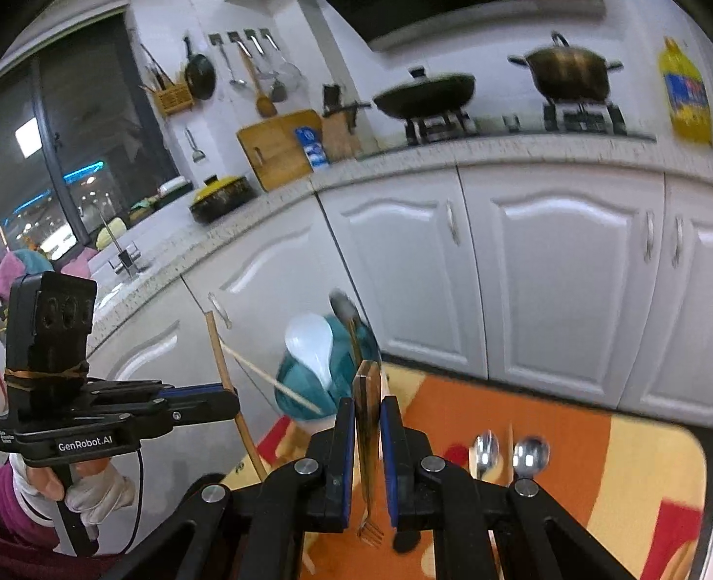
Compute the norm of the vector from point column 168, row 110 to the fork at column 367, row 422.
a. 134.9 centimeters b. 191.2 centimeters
a

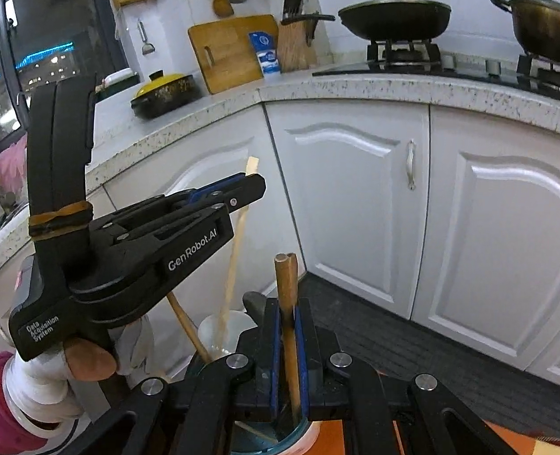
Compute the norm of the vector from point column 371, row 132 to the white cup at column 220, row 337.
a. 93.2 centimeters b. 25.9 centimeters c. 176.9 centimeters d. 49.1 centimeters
d

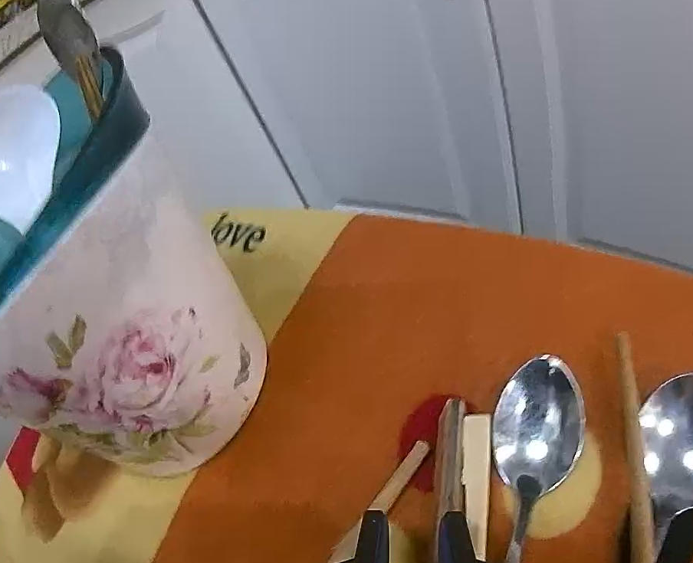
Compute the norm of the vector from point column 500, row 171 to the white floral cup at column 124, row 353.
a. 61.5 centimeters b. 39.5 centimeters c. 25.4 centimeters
a

